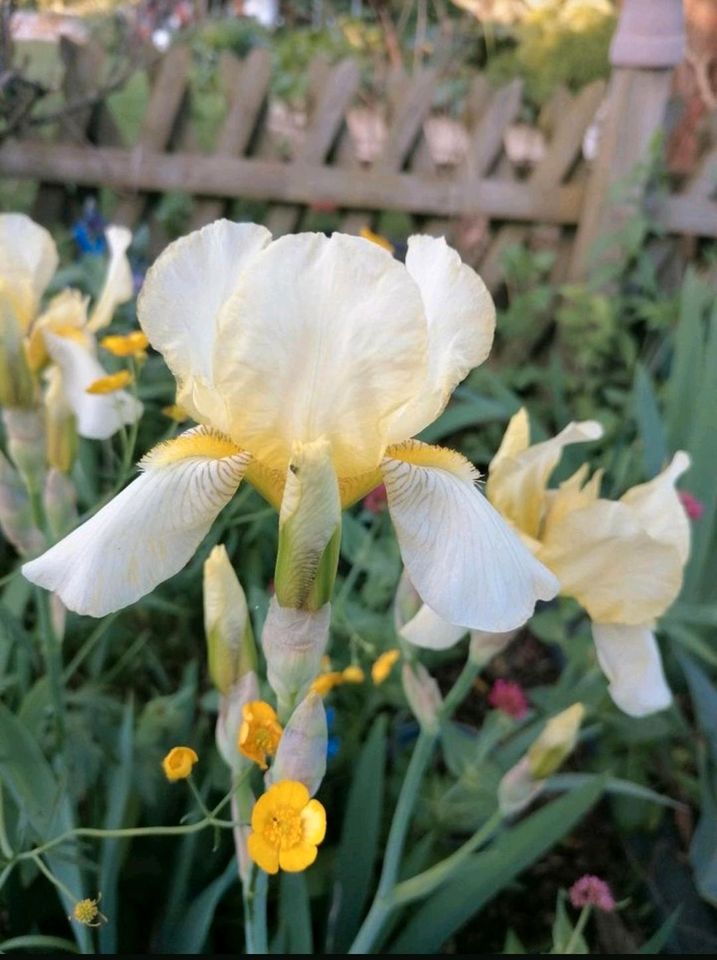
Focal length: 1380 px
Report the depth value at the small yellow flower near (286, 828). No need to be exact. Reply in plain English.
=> Somewhere near 31 centimeters.
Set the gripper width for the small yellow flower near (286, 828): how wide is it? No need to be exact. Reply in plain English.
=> It measures about 2 centimeters.
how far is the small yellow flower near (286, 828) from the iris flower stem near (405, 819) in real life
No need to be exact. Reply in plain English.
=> They're about 8 centimeters apart.
